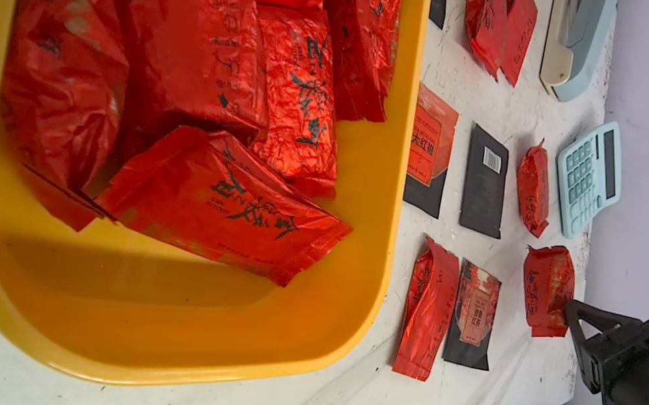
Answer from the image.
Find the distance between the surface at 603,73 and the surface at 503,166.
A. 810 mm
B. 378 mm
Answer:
B. 378 mm
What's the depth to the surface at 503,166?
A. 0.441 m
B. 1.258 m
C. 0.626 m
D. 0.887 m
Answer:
A. 0.441 m
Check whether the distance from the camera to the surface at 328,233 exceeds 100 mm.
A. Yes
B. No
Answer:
A. Yes
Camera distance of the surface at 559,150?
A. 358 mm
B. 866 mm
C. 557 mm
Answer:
C. 557 mm
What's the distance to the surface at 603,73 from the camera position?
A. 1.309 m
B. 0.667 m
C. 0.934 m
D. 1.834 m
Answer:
B. 0.667 m
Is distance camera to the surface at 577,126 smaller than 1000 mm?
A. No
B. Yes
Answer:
B. Yes
